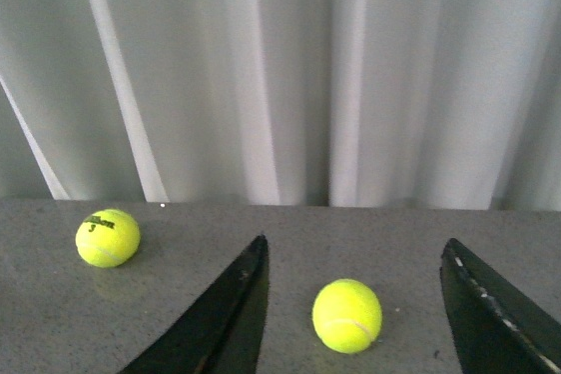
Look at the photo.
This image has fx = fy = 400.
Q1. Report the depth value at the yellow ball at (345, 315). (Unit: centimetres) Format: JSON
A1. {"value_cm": 36.0}

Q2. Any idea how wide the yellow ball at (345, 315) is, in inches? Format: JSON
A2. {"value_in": 2.7}

